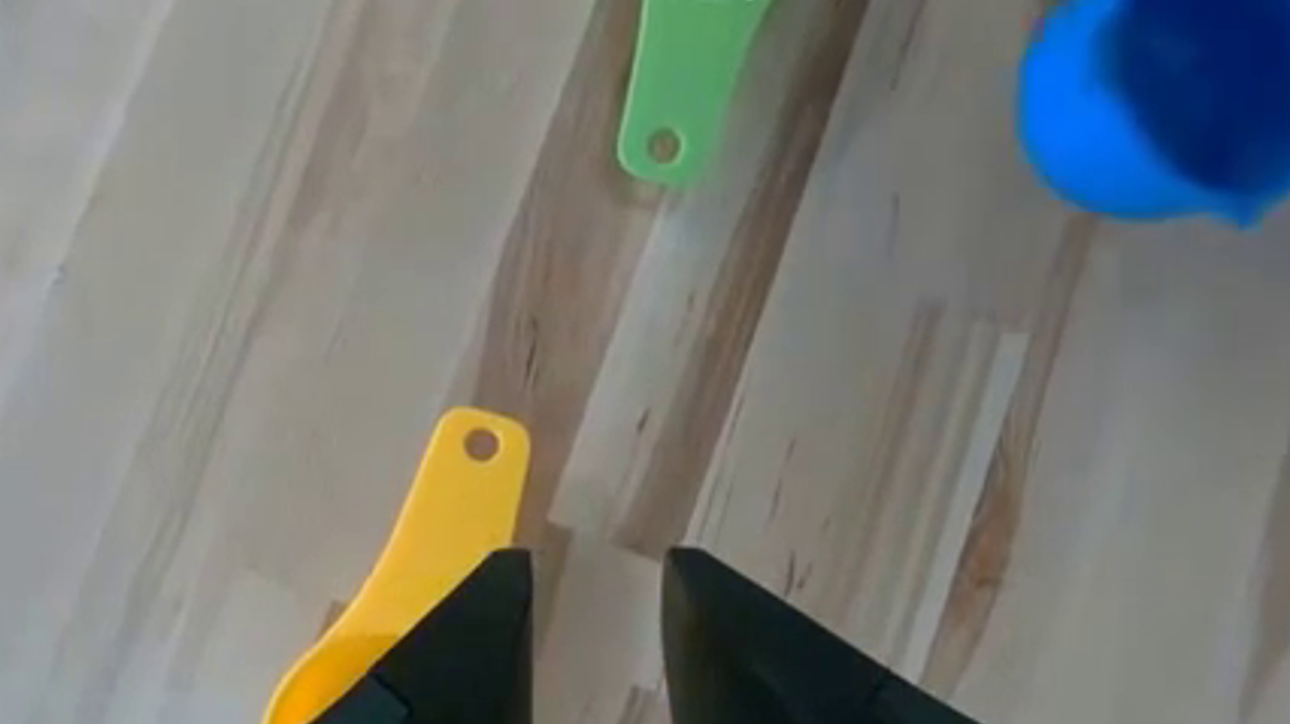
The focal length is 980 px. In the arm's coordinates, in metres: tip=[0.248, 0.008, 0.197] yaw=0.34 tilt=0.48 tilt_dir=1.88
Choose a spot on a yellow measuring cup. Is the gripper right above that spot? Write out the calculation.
Yellow measuring cup: at (455, 525)
Spot straight below the gripper: (544, 570)
Gap right in the image ~ -0.026 m
Gap up in the image ~ 0.013 m
Image right, in the arm's axes = (cos(yaw), sin(yaw)) = (cos(0.34), sin(0.34)) = (0.943, 0.333)
Image up, in the arm's axes = (-sin(yaw), cos(yaw)) = (-0.333, 0.943)
Move = gap right * image right + gap up * image up = -0.026 * (0.943, 0.333) + 0.013 * (-0.333, 0.943) = (-0.029, 0.004) m
New position = tip + move = (0.248, 0.008) + (-0.029, 0.004) = (0.219, 0.012) m
Length of the move = sqrt((-0.029)**2 + 0.004**2) = 0.029 m
Lined up (within 0.02 m)? 0.029 >= 0.02, so no
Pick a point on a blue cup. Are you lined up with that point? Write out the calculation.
Blue cup: at (1221, 74)
Spot straight below the gripper: (544, 570)
Gap right in the image ~ 0.187 m
Gap up in the image ~ 0.136 m
Image right, in the arm's axes = (cos(yaw), sin(yaw)) = (cos(0.34), sin(0.34)) = (0.943, 0.333)
Image up, in the arm's axes = (-sin(yaw), cos(yaw)) = (-0.333, 0.943)
Move = gap right * image right + gap up * image up = 0.187 * (0.943, 0.333) + 0.136 * (-0.333, 0.943) = (0.131, 0.191) m
New position = tip + move = (0.248, 0.008) + (0.131, 0.191) = (0.379, 0.199) m
Length of the move = sqrt(0.131**2 + 0.191**2) = 0.232 m
Lined up (within 0.02 m)? 0.232 >= 0.02, so no
